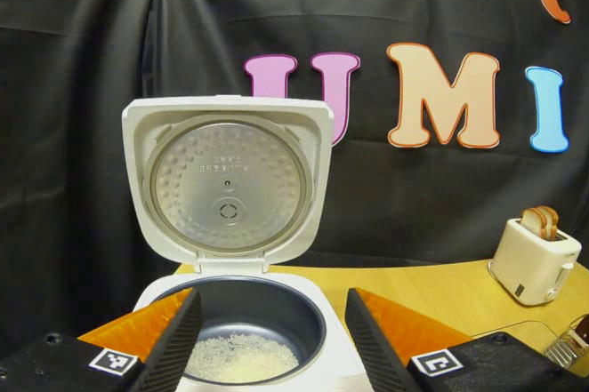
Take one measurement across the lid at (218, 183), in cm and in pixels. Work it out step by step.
Real size ≈ 22.3 cm
Endpoints: (129, 183), (326, 183)
Apparent size = 326 − 129 = 197 px
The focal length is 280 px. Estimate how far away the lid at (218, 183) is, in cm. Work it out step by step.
Depth = focal length × real size / apparent size = 280 × 22.3 / 197 = 31.7 cm
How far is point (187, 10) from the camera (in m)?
0.691
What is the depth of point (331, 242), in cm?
72.9
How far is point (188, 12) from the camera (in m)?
0.691
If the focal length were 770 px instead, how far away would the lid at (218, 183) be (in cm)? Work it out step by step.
Depth = focal length × real size / apparent size = 770 × 22.3 / 197 = 87.2 cm
